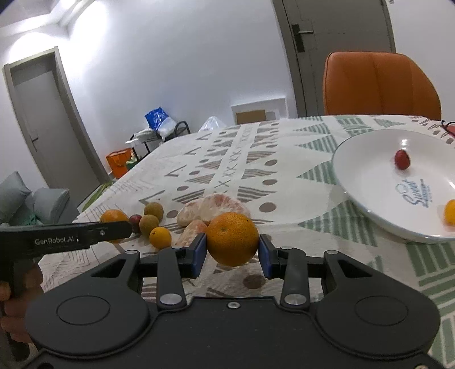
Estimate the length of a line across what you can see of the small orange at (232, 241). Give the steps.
Physical size ≈ 3.4 cm
Edges: (230, 212), (235, 266)
Size in pixels = √((235 − 230)² + (266 − 212)²) = 54 px
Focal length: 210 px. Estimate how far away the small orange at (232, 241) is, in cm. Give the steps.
Distance from the camera = focal length × physical size ÷ size in pixels = 210 × 3.4 ÷ 54 = 13.2 cm
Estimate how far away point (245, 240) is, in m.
0.122
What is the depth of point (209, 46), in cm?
143.8
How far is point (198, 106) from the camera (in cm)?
179.2
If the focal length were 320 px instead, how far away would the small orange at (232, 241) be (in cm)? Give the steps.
Distance from the camera = focal length × physical size ÷ size in pixels = 320 × 3.4 ÷ 54 = 20.1 cm
